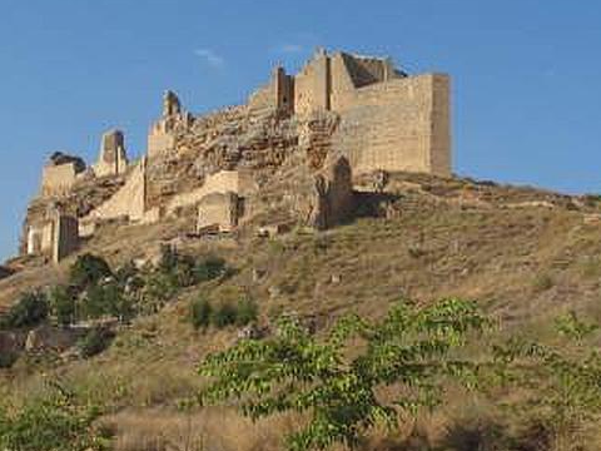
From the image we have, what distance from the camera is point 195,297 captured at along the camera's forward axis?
46.6m

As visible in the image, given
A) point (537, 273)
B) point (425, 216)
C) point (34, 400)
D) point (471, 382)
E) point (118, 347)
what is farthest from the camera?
point (425, 216)

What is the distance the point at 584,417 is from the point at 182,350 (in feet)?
83.1

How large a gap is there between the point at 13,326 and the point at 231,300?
2447 centimetres

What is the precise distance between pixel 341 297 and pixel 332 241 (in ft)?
43.1

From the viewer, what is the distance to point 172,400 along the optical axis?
24317mm

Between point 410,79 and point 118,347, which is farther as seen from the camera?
point 410,79

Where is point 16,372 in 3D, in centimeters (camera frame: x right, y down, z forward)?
(-1186, 616, 4696)

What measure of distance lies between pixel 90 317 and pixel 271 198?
50.0 feet

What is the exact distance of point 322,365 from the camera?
417 inches

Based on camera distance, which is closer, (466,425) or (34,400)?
(466,425)

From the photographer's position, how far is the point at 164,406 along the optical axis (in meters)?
23.9

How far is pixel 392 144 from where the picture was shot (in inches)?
2657

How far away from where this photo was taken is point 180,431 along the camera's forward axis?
18.6 meters

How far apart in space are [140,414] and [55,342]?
94.6 ft

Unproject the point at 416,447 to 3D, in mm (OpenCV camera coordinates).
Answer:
(1369, 2630, 13521)

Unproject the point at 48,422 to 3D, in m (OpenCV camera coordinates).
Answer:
(-4.47, 3.49, 19.94)

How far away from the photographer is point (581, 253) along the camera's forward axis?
100ft

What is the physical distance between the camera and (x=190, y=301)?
45805mm

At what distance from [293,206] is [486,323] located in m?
53.0

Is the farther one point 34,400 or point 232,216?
point 232,216

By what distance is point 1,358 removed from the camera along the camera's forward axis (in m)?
49.9

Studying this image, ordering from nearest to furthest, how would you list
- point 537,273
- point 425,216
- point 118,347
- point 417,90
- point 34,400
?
point 34,400
point 537,273
point 118,347
point 425,216
point 417,90
